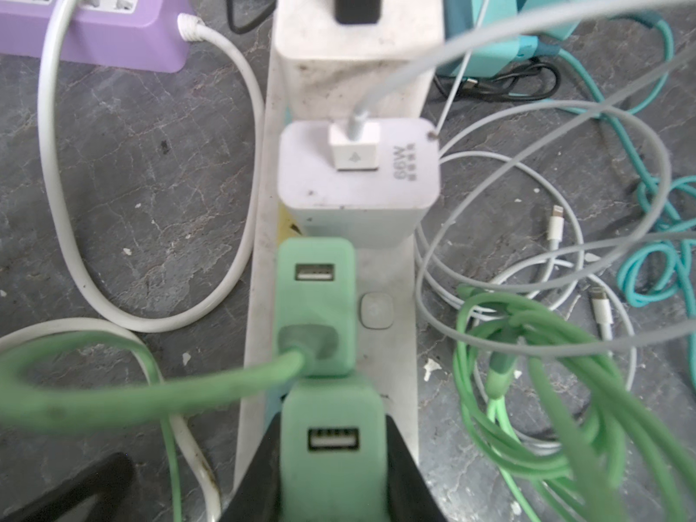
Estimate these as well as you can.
- What's the depth to the green plug at (332, 451)? Round it. Write numbers in words.
- seven centimetres
- How far away does the point at (132, 253) sit from the point where this was shot? Round it. Write numbers in words.
- seventeen centimetres
- Measure the straight-line distance from the point at (203, 331) to the green plug at (332, 451). Round it. Write numbers in words.
- twelve centimetres
- Tell me the distance from the viewpoint to the point at (260, 16). Round it. Write numbers in words.
- twenty centimetres
- What distance separates the point at (666, 221) from the camera? Round it. Write numbers in words.
- eighteen centimetres
- Give me the direct distance from the point at (51, 155) to the point at (260, 16). Round it. Write numbers in words.
- fifteen centimetres
- Estimate the camera's range to the point at (203, 331). Round it. Write numbers in words.
- sixteen centimetres
- Give me the direct distance from the point at (666, 221) to the point at (168, 196). Round it. Write numbers in words.
- twenty-nine centimetres
